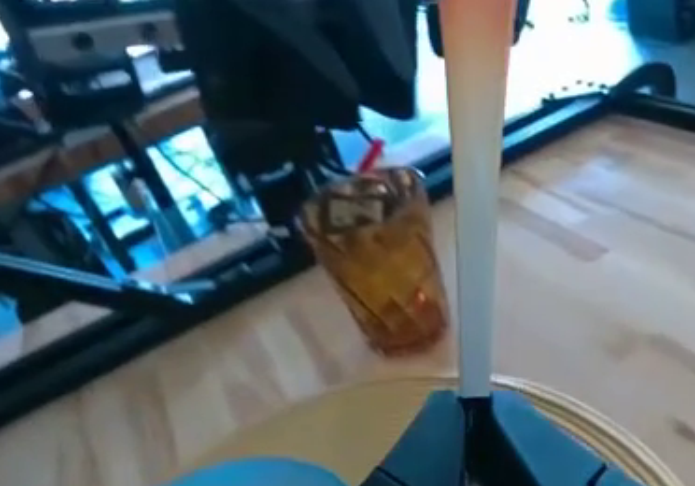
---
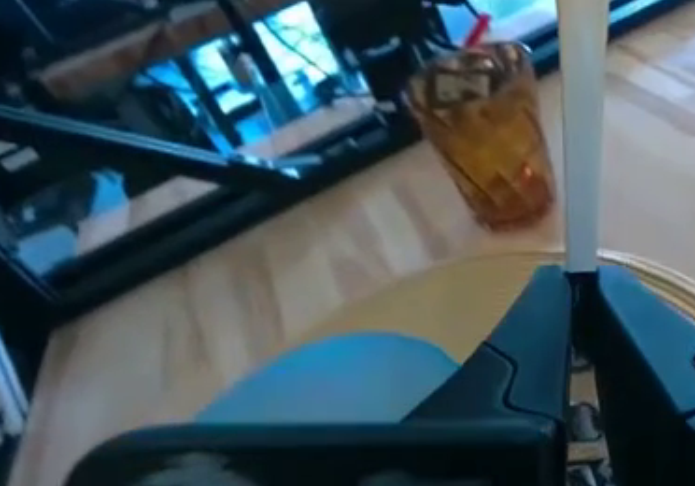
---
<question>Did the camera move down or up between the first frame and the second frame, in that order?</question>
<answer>down</answer>
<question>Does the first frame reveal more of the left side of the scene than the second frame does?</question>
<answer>no</answer>
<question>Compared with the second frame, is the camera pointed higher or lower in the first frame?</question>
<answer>higher</answer>
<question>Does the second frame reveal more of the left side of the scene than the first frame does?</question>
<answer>yes</answer>
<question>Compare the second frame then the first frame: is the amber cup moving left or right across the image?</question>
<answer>left</answer>
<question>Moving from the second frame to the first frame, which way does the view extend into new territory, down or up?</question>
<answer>up</answer>
